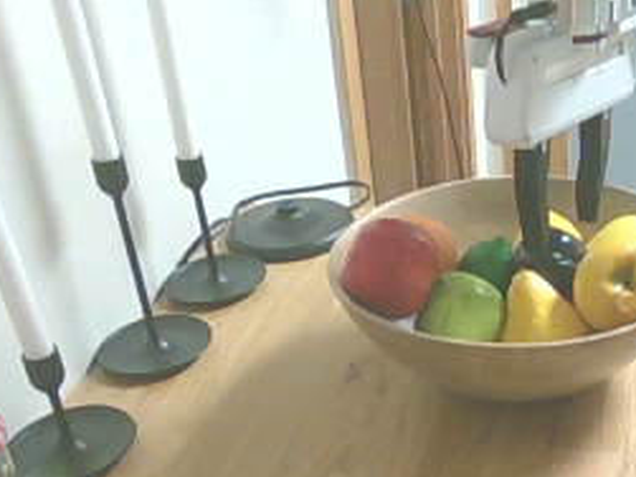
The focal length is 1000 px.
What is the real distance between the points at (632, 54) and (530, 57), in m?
0.170
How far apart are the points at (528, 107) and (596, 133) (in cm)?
14.1
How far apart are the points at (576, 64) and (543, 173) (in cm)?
8.7
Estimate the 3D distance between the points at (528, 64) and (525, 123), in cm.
4.1
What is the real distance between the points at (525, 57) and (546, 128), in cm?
6.2
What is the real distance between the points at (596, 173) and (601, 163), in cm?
1.0
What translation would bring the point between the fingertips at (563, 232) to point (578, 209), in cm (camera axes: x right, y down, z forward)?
1.7, -2.2, 3.0
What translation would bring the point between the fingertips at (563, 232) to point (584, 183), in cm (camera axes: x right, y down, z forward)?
2.0, -4.3, 1.8
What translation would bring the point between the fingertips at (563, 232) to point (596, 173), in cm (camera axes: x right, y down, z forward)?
2.9, -5.0, 0.8
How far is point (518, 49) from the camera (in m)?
0.703
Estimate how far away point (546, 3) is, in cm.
72.7
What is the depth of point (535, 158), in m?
0.758
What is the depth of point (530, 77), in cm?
70.6
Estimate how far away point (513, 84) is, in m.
0.706
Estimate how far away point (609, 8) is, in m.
0.734
